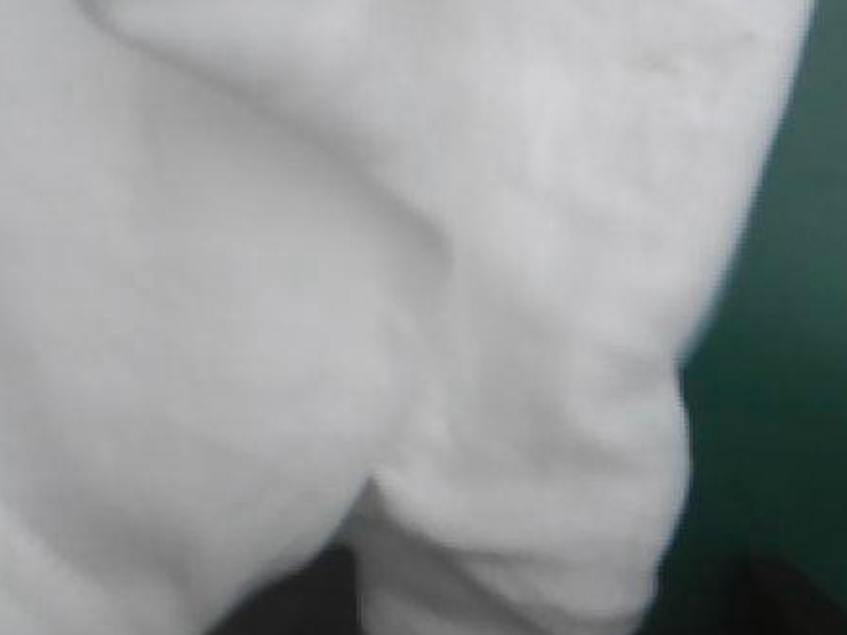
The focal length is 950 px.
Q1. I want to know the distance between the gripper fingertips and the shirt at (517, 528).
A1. 0.016 m

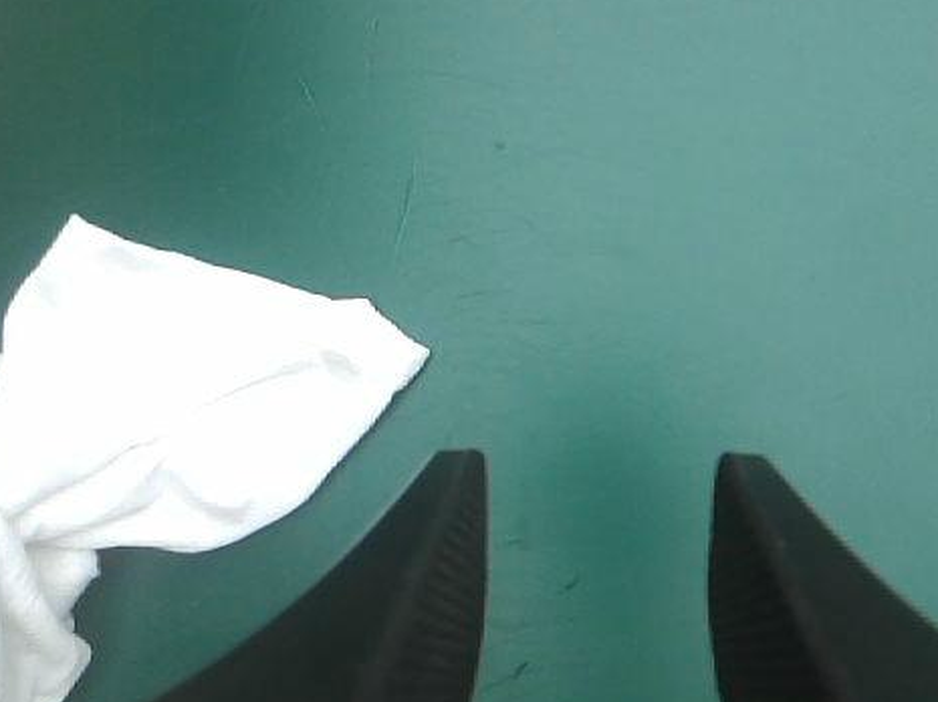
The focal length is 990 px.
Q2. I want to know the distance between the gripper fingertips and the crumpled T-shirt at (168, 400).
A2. 0.270 m

